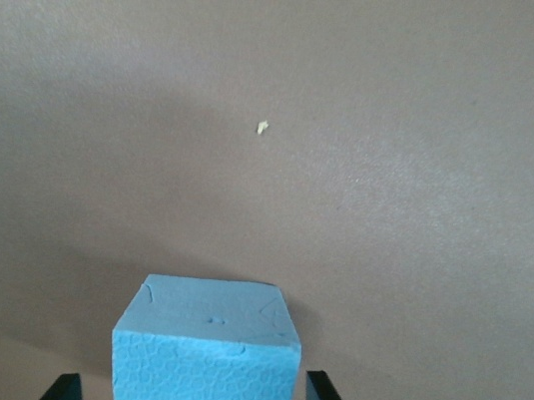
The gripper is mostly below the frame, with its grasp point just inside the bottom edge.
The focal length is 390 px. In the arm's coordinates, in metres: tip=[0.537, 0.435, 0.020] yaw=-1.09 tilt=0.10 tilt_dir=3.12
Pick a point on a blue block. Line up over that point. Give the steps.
Blue block: at (203, 384)
Going straight down, the gripper lands at: (194, 381)
Error right in the image ≈ 0.007 m
Error up in the image ≈ 0.022 m
Image right, in the arm's axes = (cos(yaw), sin(yaw)) = (cos(-1.09), sin(-1.09)) = (0.462, -0.887)
Image up, in the arm's axes = (-sin(yaw), cos(yaw)) = (0.887, 0.462)
Move = error right × image right + error up × image up = 0.007 × (0.462, -0.887) + 0.022 × (0.887, 0.462) = (0.023, 0.004) m
New position = tip + move = (0.537, 0.435) + (0.023, 0.004) = (0.560, 0.439) m
Length of the move = √(0.023² + 0.004²) = 0.023 m
Lined up already (within 0.02 m)? 0.023 ≥ 0.02, so no
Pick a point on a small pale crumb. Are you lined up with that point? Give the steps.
Small pale crumb: at (262, 126)
Going straight down, the gripper lands at: (194, 381)
Error right in the image ≈ 0.029 m
Error up in the image ≈ 0.105 m
Image right, in the arm's axes = (cos(yaw), sin(yaw)) = (cos(-1.09), sin(-1.09)) = (0.462, -0.887)
Image up, in the arm's axes = (-sin(yaw), cos(yaw)) = (0.887, 0.462)
Move = error right × image right + error up × image up = 0.029 × (0.462, -0.887) + 0.105 × (0.887, 0.462) = (0.107, 0.023) m
New position = tip + move = (0.537, 0.435) + (0.107, 0.023) = (0.644, 0.458) m
Length of the move = √(0.107² + 0.023²) = 0.109 m
Lined up (within 0.02 m)? 0.109 ≥ 0.02, so no
